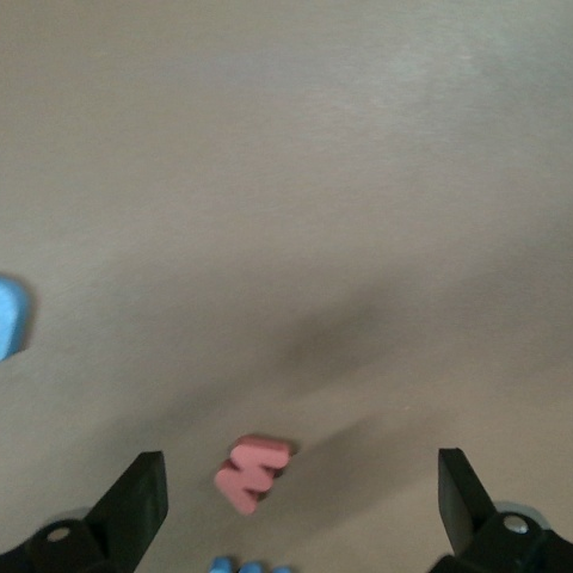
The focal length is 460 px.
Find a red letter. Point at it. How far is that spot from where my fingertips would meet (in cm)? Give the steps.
Where the fingertips would meet: at (302, 456), depth: about 16.4 cm
Red letter: at (253, 472), depth: about 20.7 cm
Ahead = object depth - fingertip depth = 20.7 - 16.4 = 4.3 cm
Right of the fingertips: about -2.5 cm
Down from the fingertips: about 2.3 cm
Total distance = sqrt(ahead^2 + right^2 + down^2) = sqrt(4.3^2 + (-2.5)^2 + 2.3^2) = 5.5 cm
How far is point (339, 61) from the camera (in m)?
0.185
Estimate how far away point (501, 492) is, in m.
0.222
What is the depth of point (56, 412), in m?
0.206
